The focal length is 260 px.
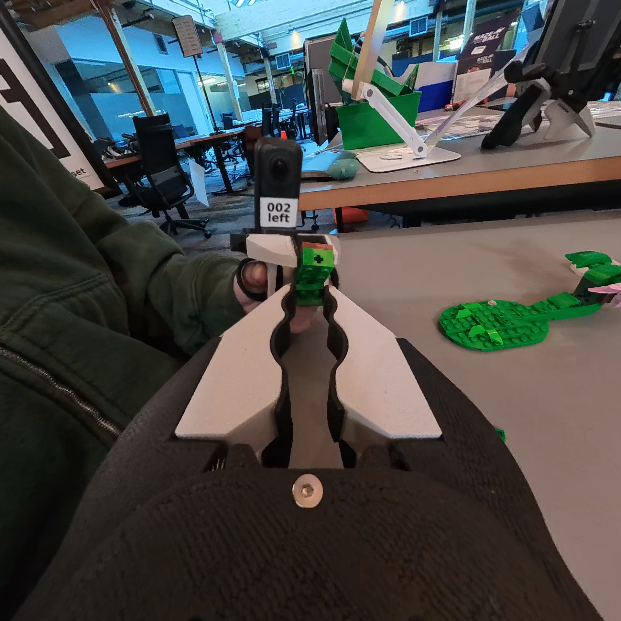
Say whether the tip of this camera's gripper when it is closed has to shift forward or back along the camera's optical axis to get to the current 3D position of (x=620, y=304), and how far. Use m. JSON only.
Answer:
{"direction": "forward", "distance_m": 0.073}

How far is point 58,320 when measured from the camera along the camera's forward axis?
19.0cm

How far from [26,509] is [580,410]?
0.359 metres

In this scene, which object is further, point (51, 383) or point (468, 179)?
point (468, 179)

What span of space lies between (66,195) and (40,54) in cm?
781.4

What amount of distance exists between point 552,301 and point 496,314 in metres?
0.053

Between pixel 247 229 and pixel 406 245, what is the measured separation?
10.88 inches

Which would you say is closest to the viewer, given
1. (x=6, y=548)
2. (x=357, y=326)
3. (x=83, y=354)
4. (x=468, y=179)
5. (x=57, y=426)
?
(x=357, y=326)

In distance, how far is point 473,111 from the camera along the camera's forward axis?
0.988 meters

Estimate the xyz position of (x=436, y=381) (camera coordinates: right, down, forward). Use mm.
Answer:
(38, 21, 78)

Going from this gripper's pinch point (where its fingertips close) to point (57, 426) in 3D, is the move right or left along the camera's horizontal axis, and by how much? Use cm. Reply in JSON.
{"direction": "left", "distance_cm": 16.6}

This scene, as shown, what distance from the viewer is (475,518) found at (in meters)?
0.046

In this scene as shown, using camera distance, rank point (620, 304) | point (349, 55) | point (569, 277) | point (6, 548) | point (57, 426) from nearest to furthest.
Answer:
point (6, 548) < point (57, 426) < point (620, 304) < point (569, 277) < point (349, 55)

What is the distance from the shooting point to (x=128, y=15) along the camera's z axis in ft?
15.836

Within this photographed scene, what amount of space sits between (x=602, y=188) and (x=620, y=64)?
4.606m

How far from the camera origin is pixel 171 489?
51 mm

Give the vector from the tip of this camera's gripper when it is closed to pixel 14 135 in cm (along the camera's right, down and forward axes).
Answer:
(-25.7, -13.8, 7.3)

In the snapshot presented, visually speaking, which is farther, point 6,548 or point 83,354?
point 83,354

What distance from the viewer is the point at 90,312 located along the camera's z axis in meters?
0.229

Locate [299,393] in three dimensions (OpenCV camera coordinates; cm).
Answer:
(-1.0, 7.5, 23.6)

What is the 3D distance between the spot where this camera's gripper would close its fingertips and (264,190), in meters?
0.152

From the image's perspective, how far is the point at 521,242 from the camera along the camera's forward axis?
0.367 metres

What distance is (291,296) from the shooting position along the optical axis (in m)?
0.128

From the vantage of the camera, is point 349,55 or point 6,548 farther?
point 349,55

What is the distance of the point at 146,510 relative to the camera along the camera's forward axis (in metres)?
0.048

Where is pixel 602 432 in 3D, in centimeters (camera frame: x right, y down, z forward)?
(19.5, 8.2, 17.4)

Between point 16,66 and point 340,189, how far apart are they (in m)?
0.614
